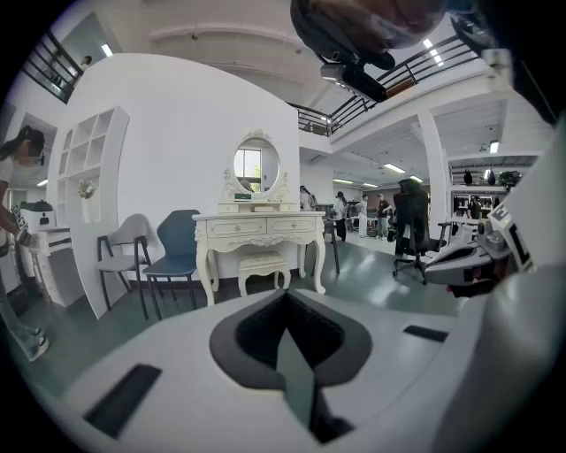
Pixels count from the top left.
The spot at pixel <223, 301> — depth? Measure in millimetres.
Roughly 981 millimetres from the viewpoint.

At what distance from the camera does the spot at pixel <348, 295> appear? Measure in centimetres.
Estimated at 103.5 centimetres.

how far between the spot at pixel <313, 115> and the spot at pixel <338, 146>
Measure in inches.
It's about 47.1 inches.

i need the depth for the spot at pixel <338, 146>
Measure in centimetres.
284.1 centimetres or so.

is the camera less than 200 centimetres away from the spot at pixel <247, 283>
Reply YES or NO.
YES

